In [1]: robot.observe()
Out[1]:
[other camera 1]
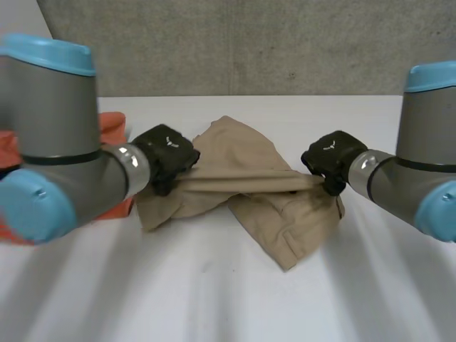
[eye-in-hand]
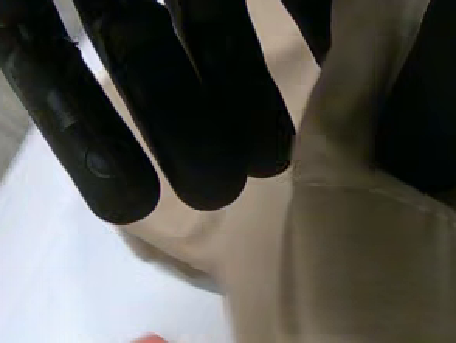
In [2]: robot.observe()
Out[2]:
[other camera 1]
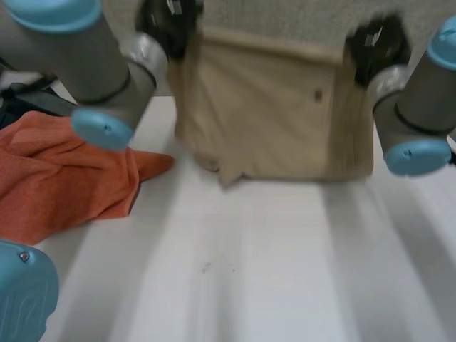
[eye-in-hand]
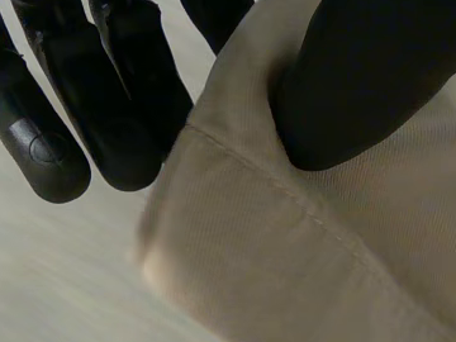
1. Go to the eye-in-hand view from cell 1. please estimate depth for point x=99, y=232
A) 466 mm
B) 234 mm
A)
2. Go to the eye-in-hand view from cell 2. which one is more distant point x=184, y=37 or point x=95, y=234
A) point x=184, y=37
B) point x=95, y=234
A)
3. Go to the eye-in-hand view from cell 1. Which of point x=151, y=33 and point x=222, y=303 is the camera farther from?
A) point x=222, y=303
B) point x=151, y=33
A)
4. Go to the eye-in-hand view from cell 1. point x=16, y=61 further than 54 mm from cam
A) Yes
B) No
A)
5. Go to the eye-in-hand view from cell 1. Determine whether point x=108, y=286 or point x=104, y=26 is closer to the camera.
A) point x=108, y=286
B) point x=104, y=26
B)
